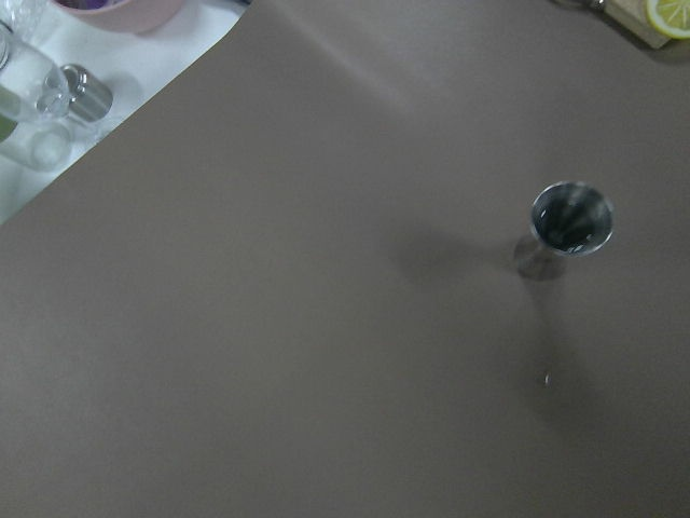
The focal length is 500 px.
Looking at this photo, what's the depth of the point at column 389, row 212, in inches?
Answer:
17.5 inches
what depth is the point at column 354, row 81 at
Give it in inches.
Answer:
18.8 inches
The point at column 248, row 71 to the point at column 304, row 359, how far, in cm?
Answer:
28.9 centimetres
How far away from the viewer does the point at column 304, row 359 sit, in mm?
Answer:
431 millimetres
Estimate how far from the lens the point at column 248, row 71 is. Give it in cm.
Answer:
50.0 centimetres
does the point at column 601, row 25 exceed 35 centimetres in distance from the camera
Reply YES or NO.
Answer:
YES
